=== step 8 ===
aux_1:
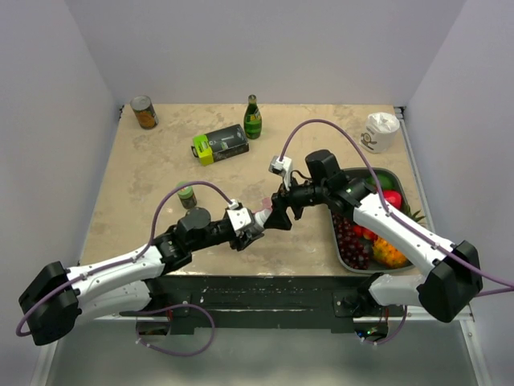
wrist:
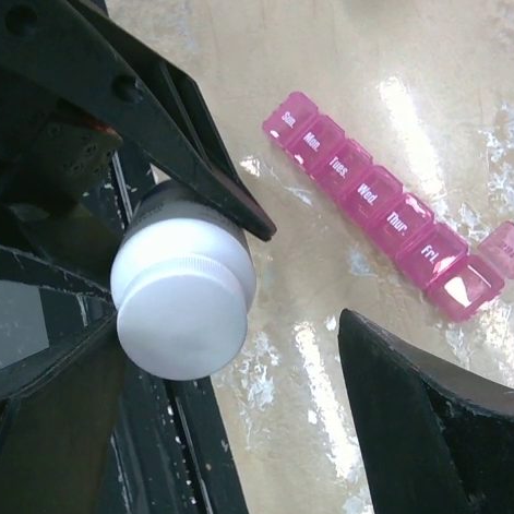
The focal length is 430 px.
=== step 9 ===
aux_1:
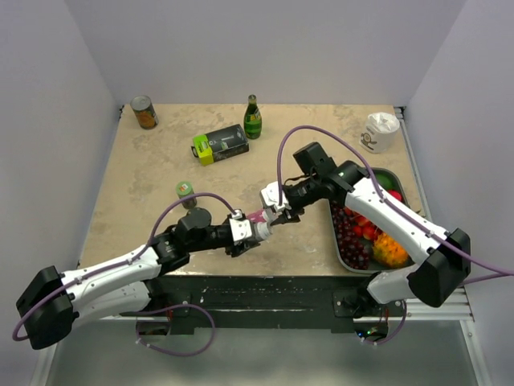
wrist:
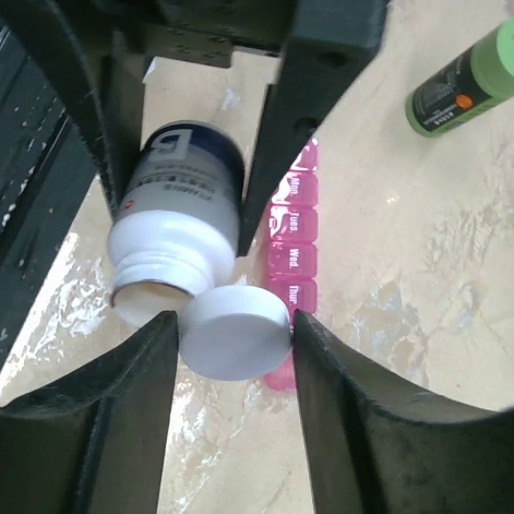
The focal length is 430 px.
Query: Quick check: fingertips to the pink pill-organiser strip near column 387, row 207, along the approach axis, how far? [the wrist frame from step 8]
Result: 5.2 inches.
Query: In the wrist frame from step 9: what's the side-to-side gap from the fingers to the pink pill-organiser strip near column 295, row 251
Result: Right 1.8 inches.
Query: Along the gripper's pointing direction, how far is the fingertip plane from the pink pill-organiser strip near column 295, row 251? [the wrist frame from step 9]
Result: 5.7 inches.
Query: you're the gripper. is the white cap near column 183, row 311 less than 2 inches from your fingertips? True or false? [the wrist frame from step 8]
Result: True.
